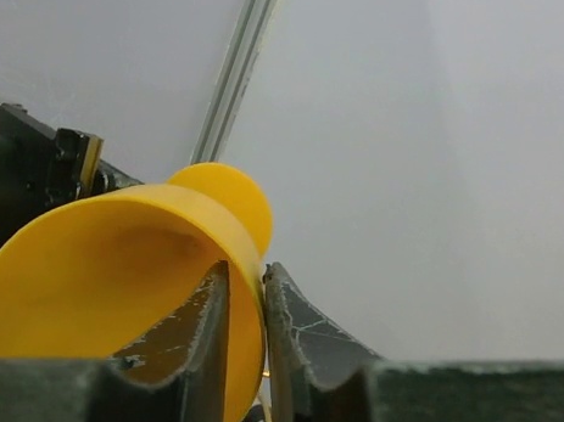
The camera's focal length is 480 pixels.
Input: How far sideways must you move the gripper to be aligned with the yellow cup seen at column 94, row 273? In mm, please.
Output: 55 mm left
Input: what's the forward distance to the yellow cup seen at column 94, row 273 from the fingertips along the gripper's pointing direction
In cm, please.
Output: 1.2 cm
